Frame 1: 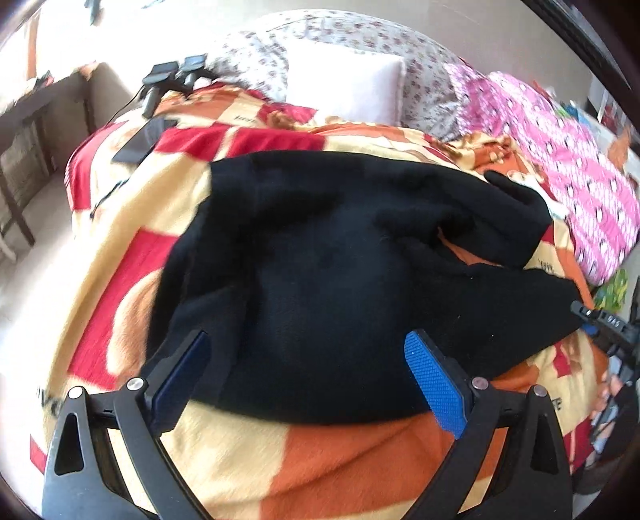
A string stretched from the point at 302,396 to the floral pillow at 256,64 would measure 0.96m.
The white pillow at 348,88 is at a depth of 0.61m.
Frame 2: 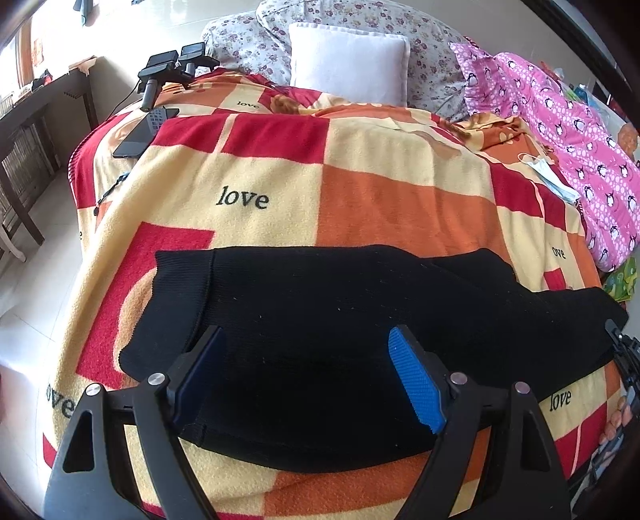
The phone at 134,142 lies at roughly 0.32m from the camera.
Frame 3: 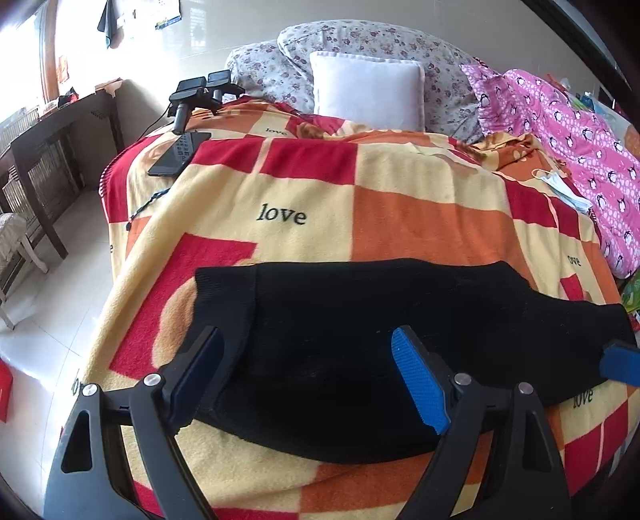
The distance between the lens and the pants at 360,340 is 0.15m.
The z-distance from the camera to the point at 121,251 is 0.41m.
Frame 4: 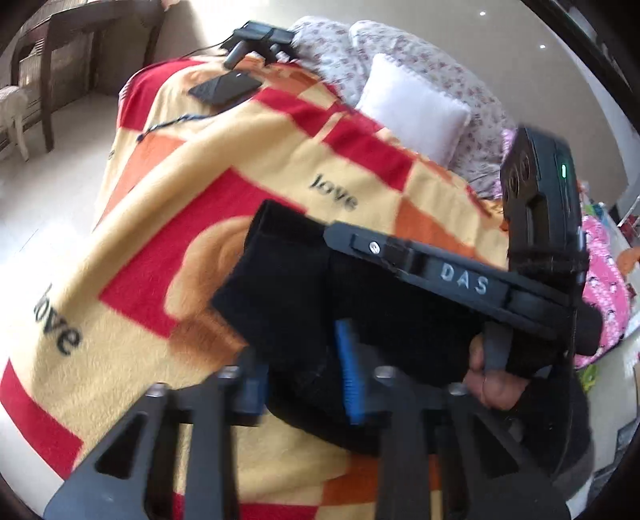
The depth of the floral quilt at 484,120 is 0.68m.
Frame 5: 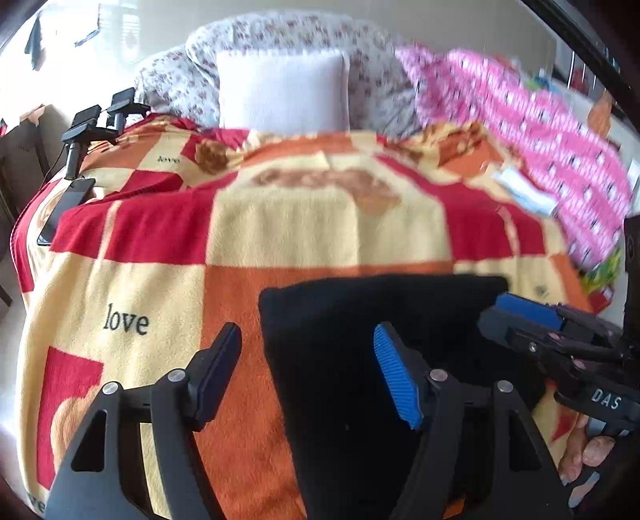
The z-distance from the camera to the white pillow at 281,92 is 0.55m.
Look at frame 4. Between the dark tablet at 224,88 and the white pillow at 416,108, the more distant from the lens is the white pillow.
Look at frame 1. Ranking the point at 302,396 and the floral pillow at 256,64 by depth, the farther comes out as the floral pillow at 256,64.
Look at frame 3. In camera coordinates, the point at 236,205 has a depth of 0.27m.
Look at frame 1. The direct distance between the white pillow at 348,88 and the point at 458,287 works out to 0.69m.
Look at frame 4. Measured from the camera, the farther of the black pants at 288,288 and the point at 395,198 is the point at 395,198.
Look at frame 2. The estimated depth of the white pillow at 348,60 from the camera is 0.54m.
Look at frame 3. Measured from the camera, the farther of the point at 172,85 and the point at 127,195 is the point at 172,85.
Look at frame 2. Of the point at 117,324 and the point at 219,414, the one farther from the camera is the point at 117,324.
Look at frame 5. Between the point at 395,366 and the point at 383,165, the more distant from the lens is the point at 383,165.
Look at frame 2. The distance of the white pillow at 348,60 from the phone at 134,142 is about 0.62m.
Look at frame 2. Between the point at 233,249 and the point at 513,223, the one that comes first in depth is the point at 233,249.
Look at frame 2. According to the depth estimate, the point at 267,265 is 0.15m from the camera.
